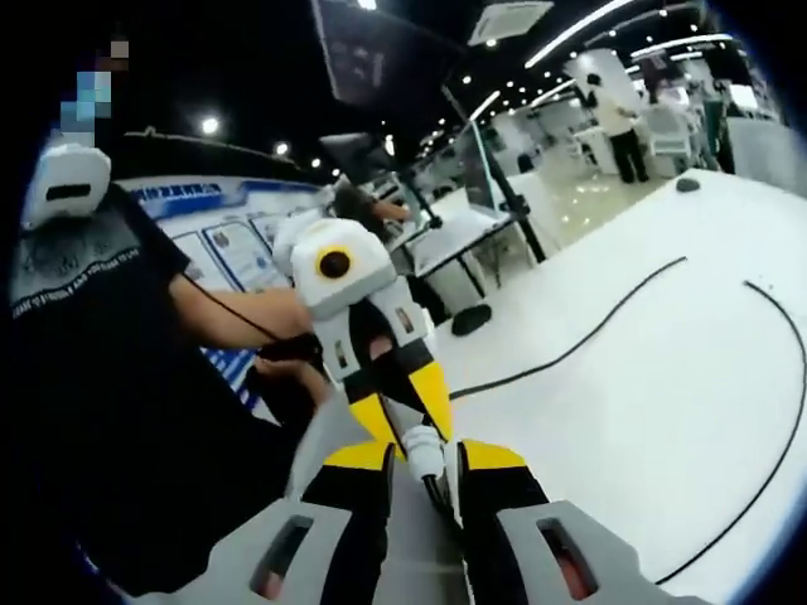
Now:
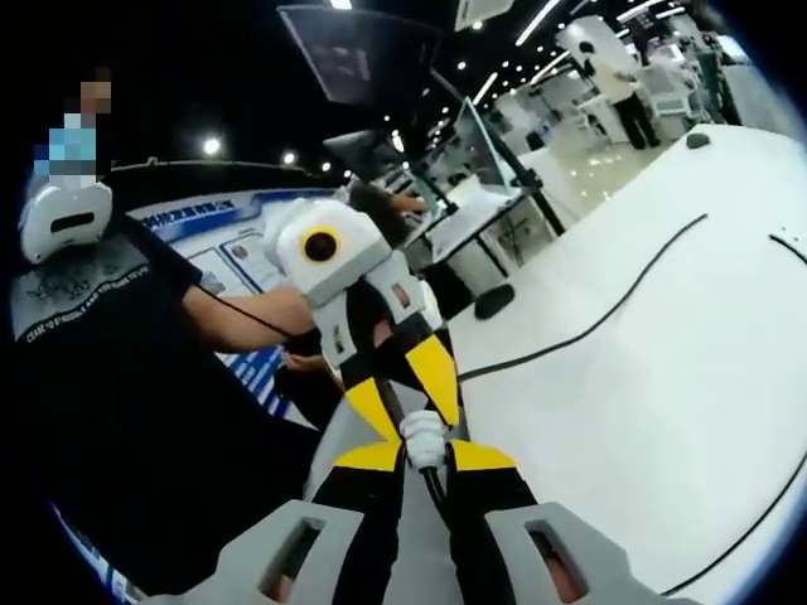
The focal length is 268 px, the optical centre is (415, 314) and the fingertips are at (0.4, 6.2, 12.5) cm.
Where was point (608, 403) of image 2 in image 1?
[574, 428]
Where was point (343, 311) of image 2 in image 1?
[346, 327]
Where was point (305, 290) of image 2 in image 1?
[312, 303]
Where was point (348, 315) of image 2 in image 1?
[350, 331]
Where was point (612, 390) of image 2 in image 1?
[578, 415]
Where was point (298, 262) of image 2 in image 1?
[310, 276]
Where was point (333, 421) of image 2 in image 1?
[313, 424]
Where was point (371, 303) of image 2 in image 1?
[372, 321]
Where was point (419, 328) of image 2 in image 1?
[420, 353]
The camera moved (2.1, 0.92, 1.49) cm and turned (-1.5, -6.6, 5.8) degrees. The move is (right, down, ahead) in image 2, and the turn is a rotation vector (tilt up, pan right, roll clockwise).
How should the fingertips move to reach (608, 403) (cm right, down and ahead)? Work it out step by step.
In image 1: (574, 428)
Lens distortion: too large to triangulate
Depth: about 22.5 cm
Right of the camera: about 21.2 cm
Down from the camera: about 9.8 cm
From the fingertips = (right, down, depth) - fingertips = (21.2, 9.8, 22.5) - (0.4, 6.2, 12.5) = (20.8, 3.6, 10.0) cm
Is that point where the fingertips would close? no
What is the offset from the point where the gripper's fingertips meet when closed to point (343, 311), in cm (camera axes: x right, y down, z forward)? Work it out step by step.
In image 1: (346, 327)
Lens distortion: small
With the camera's turn undone = (346, 327) rotated by (1.5, 6.6, -5.8) degrees = (379, 325)
Disparity in x = 379 - 343 = 36 px
Pixels from centre = 379 - 415 = -36 px
Depth = (focal length * move right - pixels from centre * move ahead) / disparity = (268 * 2.1 - (-36) * 1.49) / 36 = (562.8 - (-53.64)) / 36 = 616.44 / 36 = 17.1 cm
Right of the camera = (x - centre x) * depth / focal length = (343 - 415) * 17.1 / 268 = -4.6 cm
Down from the camera = (y - centre y) * depth / focal length = (311 - 314) * 17.1 / 268 = -0.2 cm
From the fingertips = (right, down, depth) - fingertips = (-4.6, -0.2, 17.1) - (0.4, 6.2, 12.5) = (-5.0, -6.4, 4.6) cm
Is that point where the fingertips would close? no
